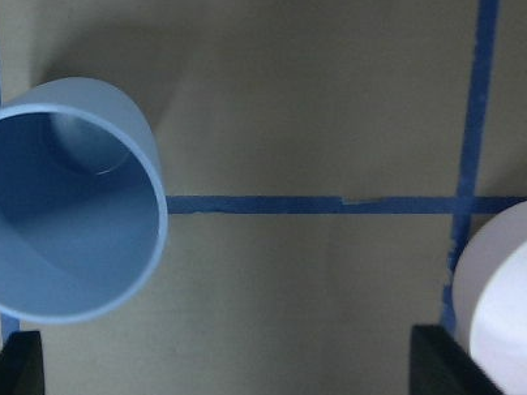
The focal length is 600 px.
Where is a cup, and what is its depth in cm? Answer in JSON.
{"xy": [48, 217], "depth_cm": 27.0}
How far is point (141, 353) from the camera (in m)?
0.33
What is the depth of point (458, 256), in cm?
32.0
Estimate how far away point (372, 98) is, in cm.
29.7
